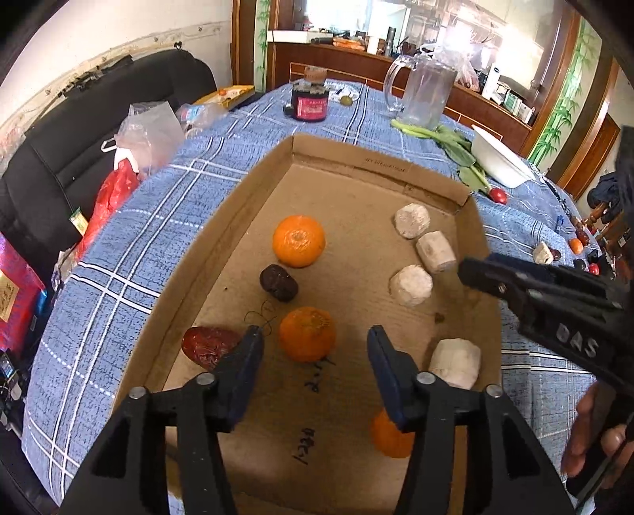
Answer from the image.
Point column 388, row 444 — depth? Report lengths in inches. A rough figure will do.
Approximately 4 in.

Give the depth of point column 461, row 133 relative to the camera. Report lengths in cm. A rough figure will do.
40 cm or so.

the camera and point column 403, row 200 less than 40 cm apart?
yes

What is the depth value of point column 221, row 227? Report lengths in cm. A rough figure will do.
Its depth is about 16 cm.

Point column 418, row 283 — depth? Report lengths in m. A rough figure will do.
It's about 0.16 m away.

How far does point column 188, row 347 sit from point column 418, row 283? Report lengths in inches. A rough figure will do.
Looks like 6 in.

